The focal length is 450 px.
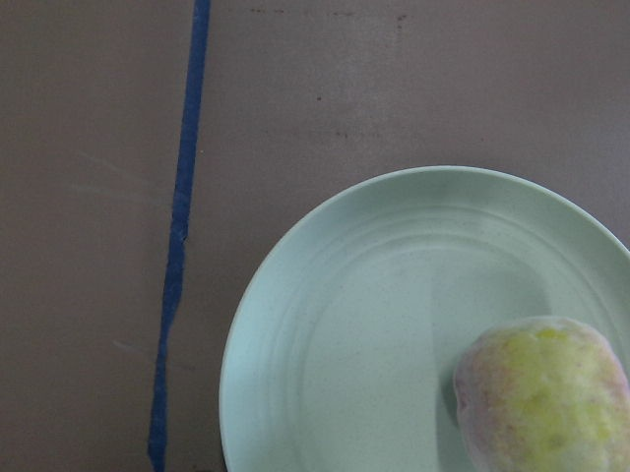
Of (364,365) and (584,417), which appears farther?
(364,365)

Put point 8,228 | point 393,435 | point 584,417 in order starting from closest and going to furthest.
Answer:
point 584,417
point 393,435
point 8,228

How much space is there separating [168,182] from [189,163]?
0.64 inches

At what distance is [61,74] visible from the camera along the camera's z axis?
0.910 ft

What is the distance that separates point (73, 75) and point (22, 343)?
0.161 metres

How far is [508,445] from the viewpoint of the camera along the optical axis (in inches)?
6.91

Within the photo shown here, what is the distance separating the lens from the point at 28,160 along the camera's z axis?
267mm

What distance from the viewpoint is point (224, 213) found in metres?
0.263

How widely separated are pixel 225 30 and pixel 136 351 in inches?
7.83

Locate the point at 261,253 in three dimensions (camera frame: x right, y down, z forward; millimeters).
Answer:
(-31, 11, 259)

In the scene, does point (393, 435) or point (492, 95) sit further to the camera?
point (492, 95)

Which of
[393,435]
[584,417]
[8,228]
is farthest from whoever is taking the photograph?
[8,228]

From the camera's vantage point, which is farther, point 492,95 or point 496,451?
point 492,95

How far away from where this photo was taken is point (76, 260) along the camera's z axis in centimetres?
25.8

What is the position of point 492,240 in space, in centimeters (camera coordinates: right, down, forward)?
(9.8, 0.3, 25.3)

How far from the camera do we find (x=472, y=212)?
251 mm

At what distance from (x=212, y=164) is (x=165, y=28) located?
95 mm

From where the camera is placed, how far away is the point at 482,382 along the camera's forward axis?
19.1 centimetres

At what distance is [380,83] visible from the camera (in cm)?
27.8

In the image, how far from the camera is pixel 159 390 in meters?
0.246

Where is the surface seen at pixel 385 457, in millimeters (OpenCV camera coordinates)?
(36, 116, 236)

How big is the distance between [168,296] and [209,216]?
50 millimetres

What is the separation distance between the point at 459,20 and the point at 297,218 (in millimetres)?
163
